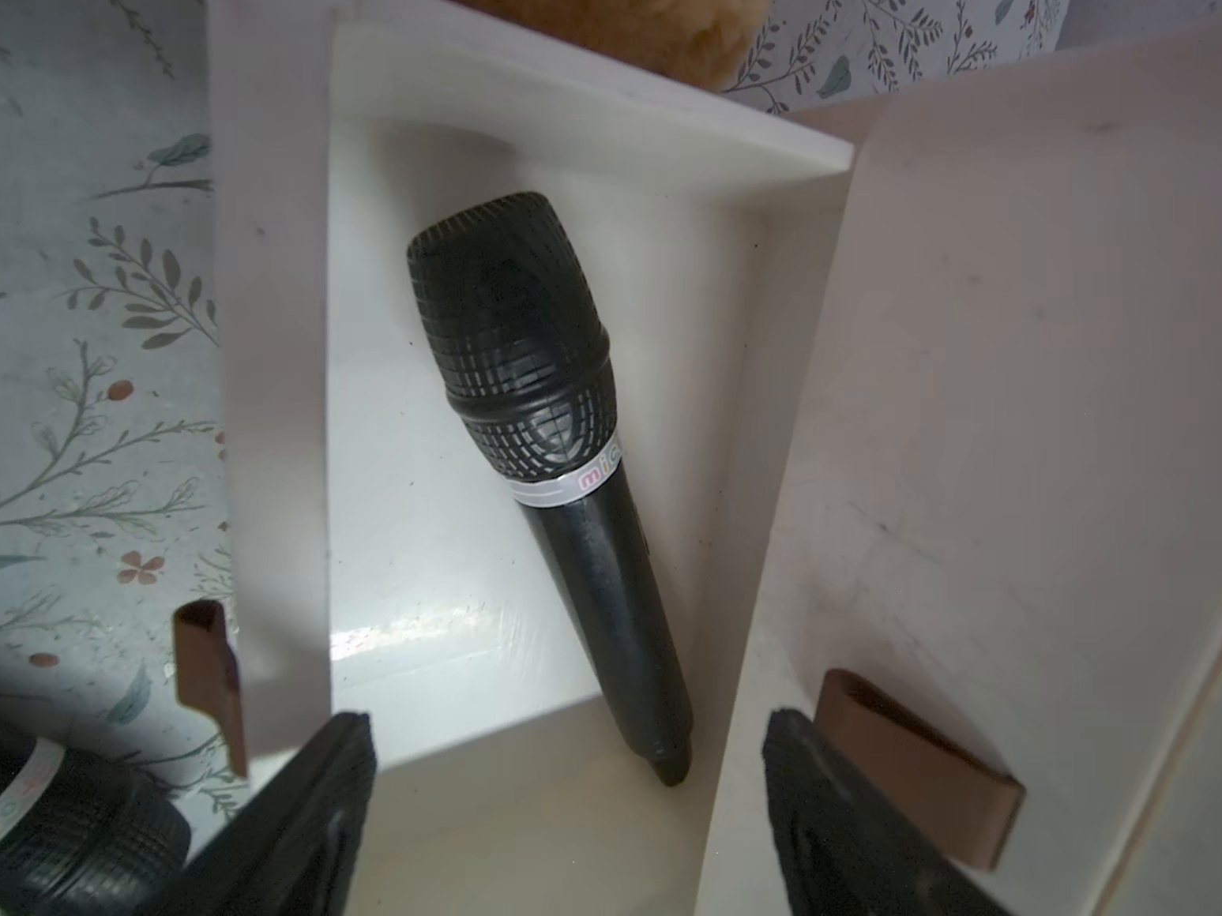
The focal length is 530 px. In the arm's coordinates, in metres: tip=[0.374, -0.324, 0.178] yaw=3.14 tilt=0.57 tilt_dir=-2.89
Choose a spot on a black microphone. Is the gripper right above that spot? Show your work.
Black microphone: pixel (555, 461)
Spot straight below the gripper: (425, 517)
Offset right in the image ~ 0.026 m
Offset up in the image ~ 0.027 m
Image right, in the arm's axes = (cos(yaw), sin(yaw)) = (cos(3.14), sin(3.14)) = (-1.000, 0.002)
Image up, in the arm's axes = (-sin(yaw), cos(yaw)) = (-0.002, -1.000)
Move = offset right * image right + offset up * image up = 0.026 * (-1.000, 0.002) + 0.027 * (-0.002, -1.000) = (-0.026, -0.027) m
New position = tip + move = (0.374, -0.324) + (-0.026, -0.027) = (0.348, -0.351) m
Distance to move = sqrt((-0.026)**2 + (-0.027)**2) = 0.037 m
Lined up (within 0.02 m)? 0.037 >= 0.02, so no
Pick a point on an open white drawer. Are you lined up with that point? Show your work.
Open white drawer: pixel (517, 76)
Spot straight below the gripper: (425, 517)
Offset right in the image ~ 0.008 m
Offset up in the image ~ 0.104 m
Image right, in the arm's axes = (cos(yaw), sin(yaw)) = (cos(3.14), sin(3.14)) = (-1.000, 0.002)
Image up, in the arm's axes = (-sin(yaw), cos(yaw)) = (-0.002, -1.000)
Move = offset right * image right + offset up * image up = 0.008 * (-1.000, 0.002) + 0.104 * (-0.002, -1.000) = (-0.008, -0.104) m
New position = tip + move = (0.374, -0.324) + (-0.008, -0.104) = (0.366, -0.428) m
Distance to move = sqrt((-0.008)**2 + (-0.104)**2) = 0.104 m
Lined up (within 0.02 m)? 0.104 >= 0.02, so no
